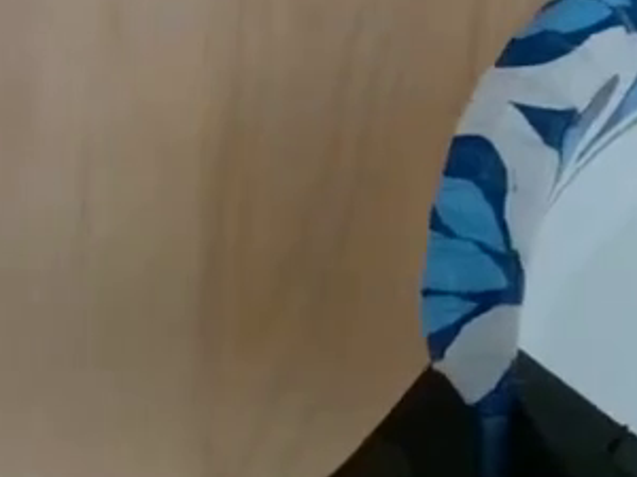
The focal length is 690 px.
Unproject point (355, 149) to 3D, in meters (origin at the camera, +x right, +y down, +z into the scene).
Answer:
(0.007, -0.016, 0.126)

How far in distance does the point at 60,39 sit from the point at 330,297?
64 mm

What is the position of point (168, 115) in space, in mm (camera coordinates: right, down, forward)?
(-25, -21, 123)

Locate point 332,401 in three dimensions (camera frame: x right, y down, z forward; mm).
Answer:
(3, 31, 131)

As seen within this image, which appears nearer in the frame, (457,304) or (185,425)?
(457,304)

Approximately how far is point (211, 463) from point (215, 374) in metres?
0.02

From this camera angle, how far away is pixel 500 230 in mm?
85

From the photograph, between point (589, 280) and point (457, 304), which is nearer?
point (457, 304)

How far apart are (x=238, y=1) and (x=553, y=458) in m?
0.09

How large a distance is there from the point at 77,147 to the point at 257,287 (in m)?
0.04

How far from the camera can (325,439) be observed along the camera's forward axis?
0.13m

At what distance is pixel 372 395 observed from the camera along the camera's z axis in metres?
0.13

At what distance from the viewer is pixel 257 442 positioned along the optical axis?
0.13 metres

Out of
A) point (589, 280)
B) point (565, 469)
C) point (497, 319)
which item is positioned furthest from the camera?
point (589, 280)

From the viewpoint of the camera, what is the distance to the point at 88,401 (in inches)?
5.00

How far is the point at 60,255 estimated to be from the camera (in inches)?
4.88

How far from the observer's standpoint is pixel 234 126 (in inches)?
4.88

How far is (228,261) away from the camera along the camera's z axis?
0.13 meters

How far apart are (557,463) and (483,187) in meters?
0.04

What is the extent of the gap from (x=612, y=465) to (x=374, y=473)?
0.02 metres

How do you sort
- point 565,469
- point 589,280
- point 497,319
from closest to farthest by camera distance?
point 565,469 < point 497,319 < point 589,280

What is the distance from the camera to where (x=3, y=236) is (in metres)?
0.12

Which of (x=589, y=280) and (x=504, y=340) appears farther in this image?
(x=589, y=280)
